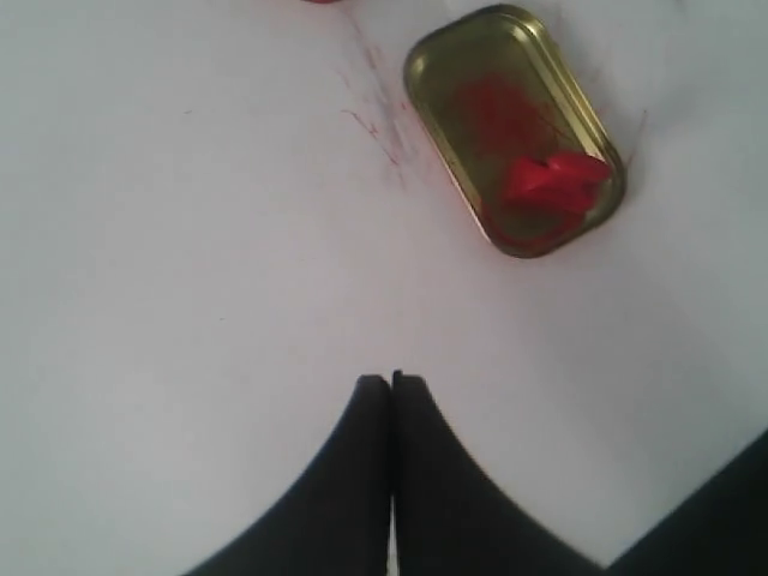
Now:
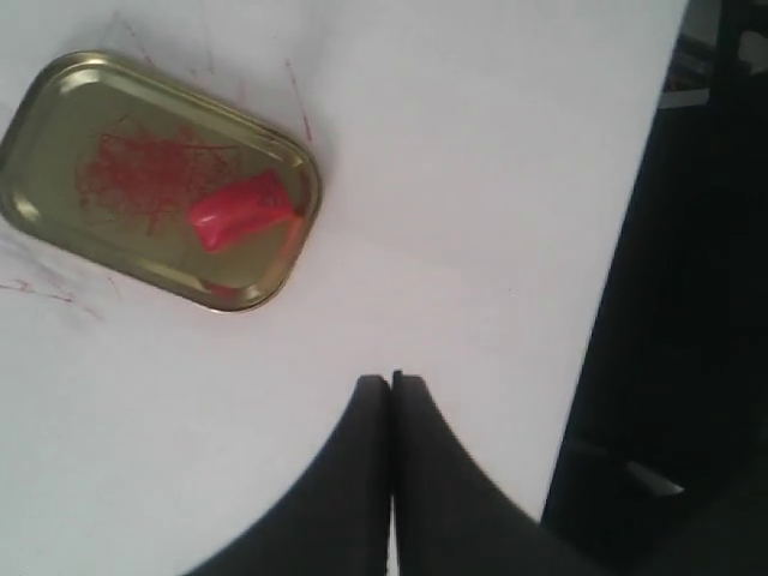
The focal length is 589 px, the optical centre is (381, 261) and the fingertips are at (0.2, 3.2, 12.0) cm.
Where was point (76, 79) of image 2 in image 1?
[507, 27]
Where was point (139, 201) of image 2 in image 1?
[486, 130]
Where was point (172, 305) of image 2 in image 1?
[455, 214]
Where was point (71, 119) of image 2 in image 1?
[484, 49]
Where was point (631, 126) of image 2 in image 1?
out of view
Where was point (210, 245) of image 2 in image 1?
[513, 192]
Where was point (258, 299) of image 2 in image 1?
[519, 252]
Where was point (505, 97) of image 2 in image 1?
out of view
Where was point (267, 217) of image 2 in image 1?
[566, 201]
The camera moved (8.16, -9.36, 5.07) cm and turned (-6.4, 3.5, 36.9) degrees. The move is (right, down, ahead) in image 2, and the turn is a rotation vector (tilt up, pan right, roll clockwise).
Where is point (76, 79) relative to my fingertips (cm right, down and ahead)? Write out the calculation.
Same point in image 1: (507, 27)
Lens distortion: small
Corrected for the turn = (507, 27) rotated by (6.4, -3.5, -36.9) degrees = (283, -68)
Shift in x = 283 − 76 = 207 px
Pixels from centre = 283 − 381 = -98 px
Depth = (focal length × move right − pixels from centre × move ahead) / shift = (589 × 8.16 − (-98) × 5.07) / 207 = (4806.24 − (-496.86)) / 207 = 5303.1 / 207 = 25.6 cm
Right of the camera ≈ -13.0 cm
Down from the camera ≈ -7.8 cm
Offset = (right, down, depth) − fingertips = (-13.0, -7.8, 25.6) − (0.2, 3.2, 12.0) = (-13.2, -11.0, 13.6) cm
Would closing now pinch that exact spot? no
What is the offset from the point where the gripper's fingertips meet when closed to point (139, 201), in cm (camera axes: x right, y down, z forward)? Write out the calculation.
Same point in image 1: (486, 130)
Lens distortion: small
Corrected for the turn = (486, 130) rotated by (6.4, -3.5, -36.9) degrees = (331, 37)
Shift in x = 331 − 139 = 192 px
Pixels from centre = 331 − 381 = -50 px
Depth = (focal length × move right − pixels from centre × move ahead) / shift = (589 × 8.16 − (-50) × 5.07) / 192 = (4806.24 − (-253.5)) / 192 = 5059.74 / 192 = 26.4 cm
Right of the camera = (x − centre x) × depth / focal length = (139 − 381) × 26.4 / 589 = -10.8 cm
Down from the camera = (y − centre y) × depth / focal length = (201 − 261) × 26.4 / 589 = -2.7 cm
Offset = (right, down, depth) − fingertips = (-10.8, -2.7, 26.4) − (0.2, 3.2, 12.0) = (-11.0, -5.9, 14.4) cm
Would closing now pinch that exact spot? no
